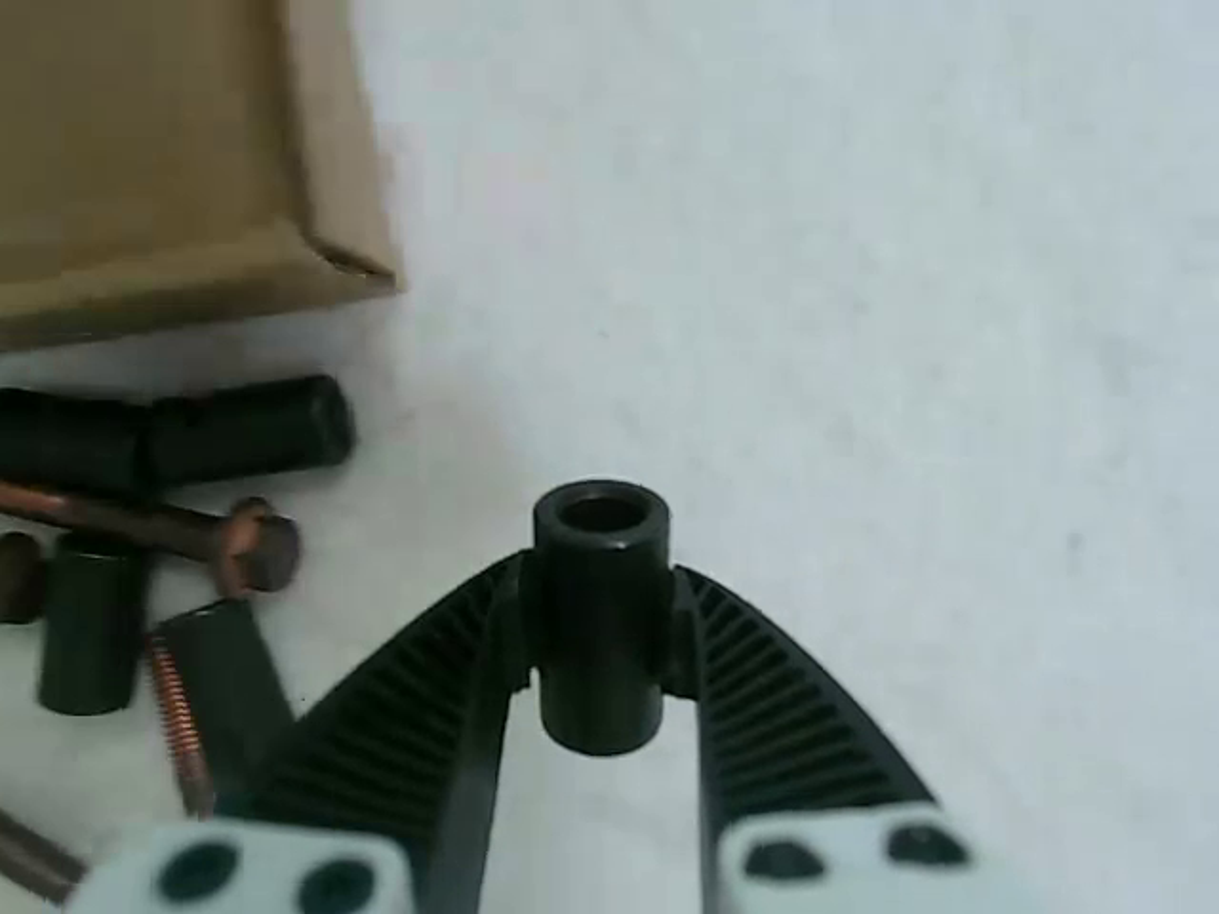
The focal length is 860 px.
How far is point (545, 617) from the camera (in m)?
0.123
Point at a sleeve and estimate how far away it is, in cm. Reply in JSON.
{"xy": [600, 667], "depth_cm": 12.1}
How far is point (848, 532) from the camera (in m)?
0.168
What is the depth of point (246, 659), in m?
0.169
